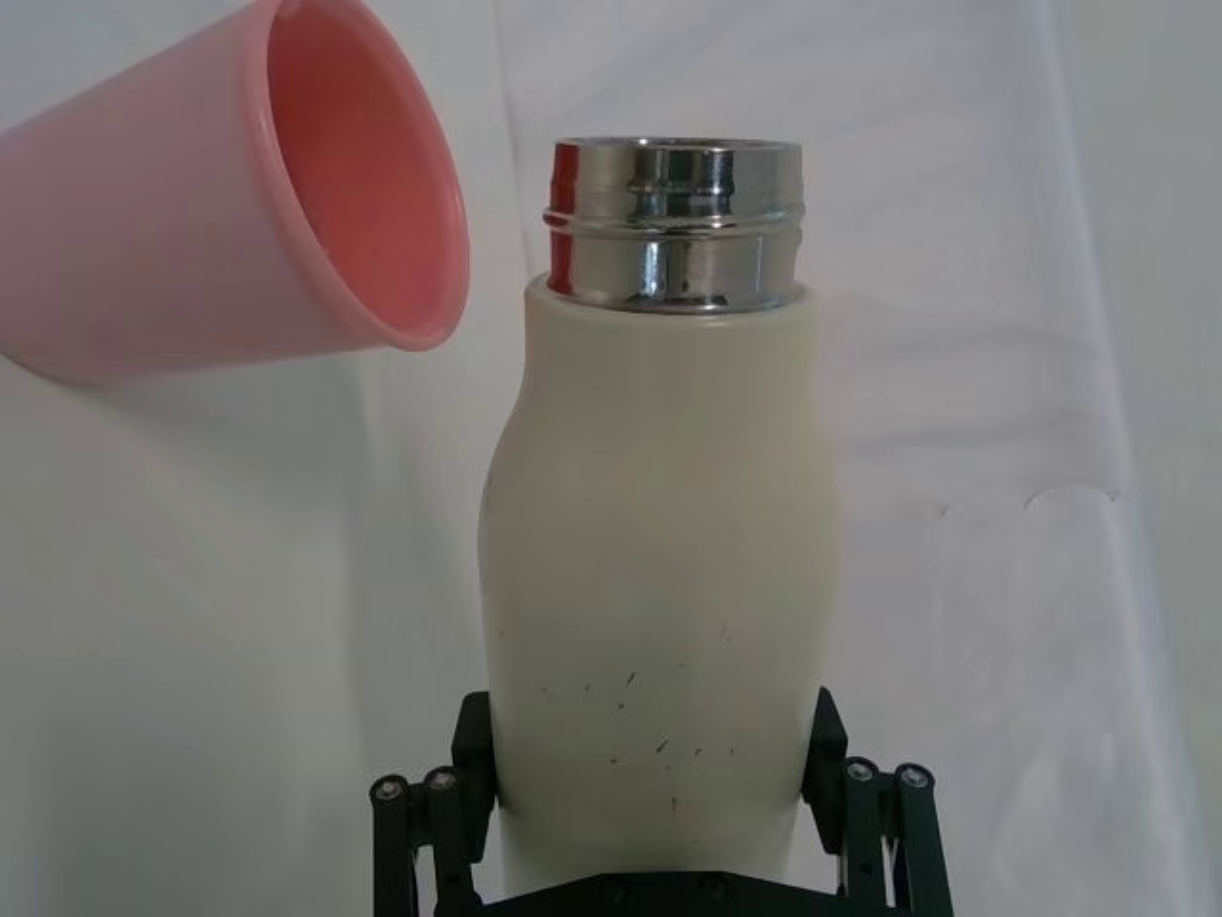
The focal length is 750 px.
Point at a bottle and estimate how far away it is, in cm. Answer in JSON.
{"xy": [659, 516], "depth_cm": 11.0}
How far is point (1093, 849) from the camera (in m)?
0.36
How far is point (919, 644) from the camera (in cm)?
38.2
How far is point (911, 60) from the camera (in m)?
0.39
